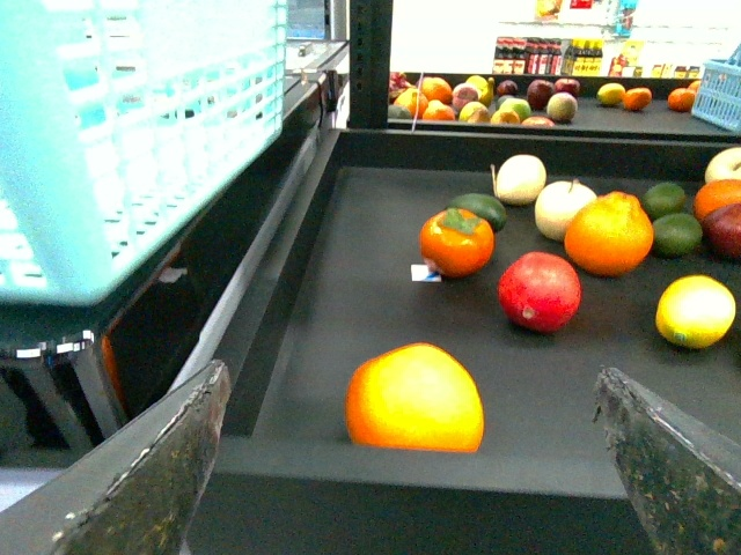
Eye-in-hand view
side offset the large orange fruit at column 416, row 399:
Right 2.2 centimetres
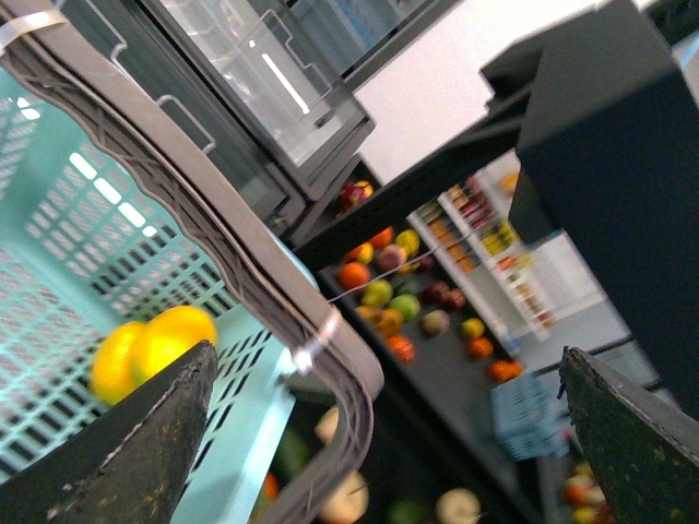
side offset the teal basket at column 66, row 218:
Left 26.2 centimetres
